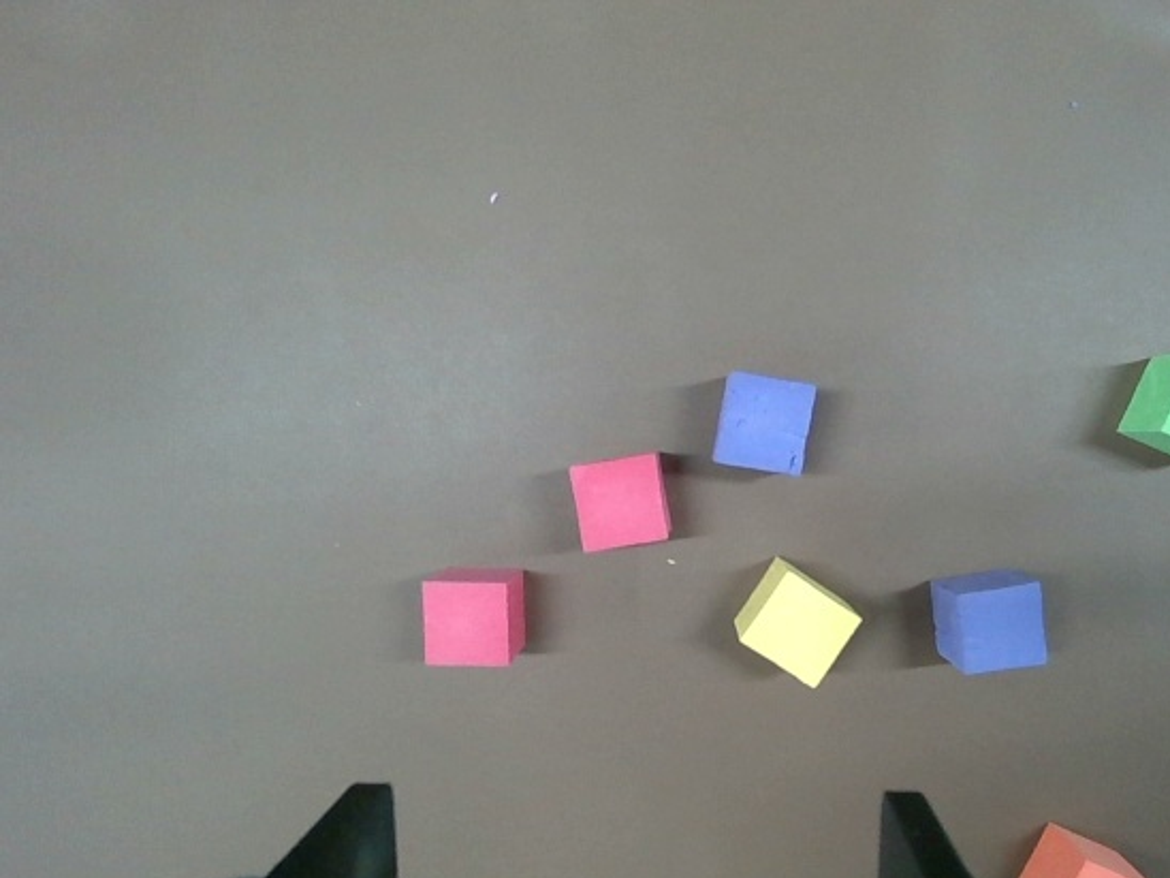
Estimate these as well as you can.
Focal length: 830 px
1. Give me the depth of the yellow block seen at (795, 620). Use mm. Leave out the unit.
571
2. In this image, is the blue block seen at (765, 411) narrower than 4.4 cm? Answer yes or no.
no
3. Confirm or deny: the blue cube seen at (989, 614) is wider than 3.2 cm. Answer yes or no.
yes
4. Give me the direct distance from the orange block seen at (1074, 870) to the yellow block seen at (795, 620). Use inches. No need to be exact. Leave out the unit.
11
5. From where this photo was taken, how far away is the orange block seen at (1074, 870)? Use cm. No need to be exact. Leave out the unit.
60
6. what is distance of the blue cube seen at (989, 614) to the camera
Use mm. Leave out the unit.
573
